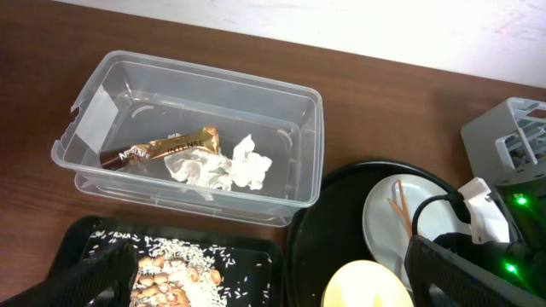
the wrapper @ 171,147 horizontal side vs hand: left
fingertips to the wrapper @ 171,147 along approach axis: 0.298 m
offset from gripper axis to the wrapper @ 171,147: left by 0.149 m / down by 0.098 m
